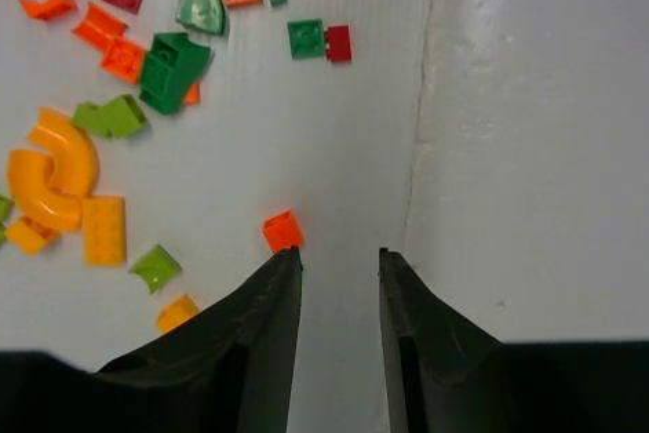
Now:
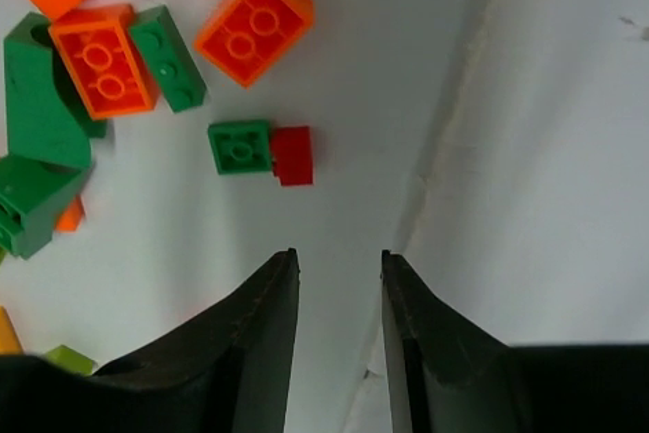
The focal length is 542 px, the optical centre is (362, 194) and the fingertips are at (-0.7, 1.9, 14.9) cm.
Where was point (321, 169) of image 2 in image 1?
[356, 54]
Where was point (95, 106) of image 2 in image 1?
out of view
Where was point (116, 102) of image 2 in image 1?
out of view
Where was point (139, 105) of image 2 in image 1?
out of view
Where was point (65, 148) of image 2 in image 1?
[211, 15]
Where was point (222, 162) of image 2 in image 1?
[294, 47]
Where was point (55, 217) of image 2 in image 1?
[187, 86]
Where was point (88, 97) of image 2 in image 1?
out of view
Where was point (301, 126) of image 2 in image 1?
[343, 25]
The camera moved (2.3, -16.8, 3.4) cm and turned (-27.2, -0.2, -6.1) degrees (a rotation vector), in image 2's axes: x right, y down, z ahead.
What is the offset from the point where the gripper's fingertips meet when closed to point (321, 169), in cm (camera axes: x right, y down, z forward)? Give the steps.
Same point in image 1: (356, 54)
Lens distortion: small
With the camera's turn undone = (356, 54) rotated by (27.2, 0.2, 6.1) degrees = (392, -288)
Disparity in y = -288 - 169 = -457 px
Pixels from centre = -288 - 194 = -482 px
Depth = (focal length * move down - pixels from centre * move ahead) / disparity = (542 * (-16.8) - (-482) * 3.4) / (-457) = (-9105.6 - (-1638.8)) / (-457) = -7466.8 / (-457) = 16.3 cm
Right of the camera = (x - centre x) * depth / focal length = (321 - 362) * 16.3 / 542 = -1.2 cm
Down from the camera = (y - centre y) * depth / focal length = (169 - 194) * 16.3 / 542 = -0.8 cm
Offset = (right, down, depth) - fingertips = (-1.2, -0.8, 16.3) - (-0.7, 1.9, 14.9) = (-0.5, -2.7, 1.4) cm
Between the fingers? no
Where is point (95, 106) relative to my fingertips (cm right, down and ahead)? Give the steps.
Same point in image 1: out of view, so can't triangulate
Depth by eye ~ 13.4 cm
Right of the camera = (x - centre x) * depth / focal length = (95 - 362) * 13.4 / 542 = -6.6 cm
Down from the camera = (y - centre y) * depth / focal length = (106 - 194) * 13.4 / 542 = -2.2 cm
Offset = (right, down, depth) - fingertips = (-6.6, -2.2, 13.4) - (-0.7, 1.9, 14.9) = (-5.9, -4.1, -1.5) cm
Between the fingers? no
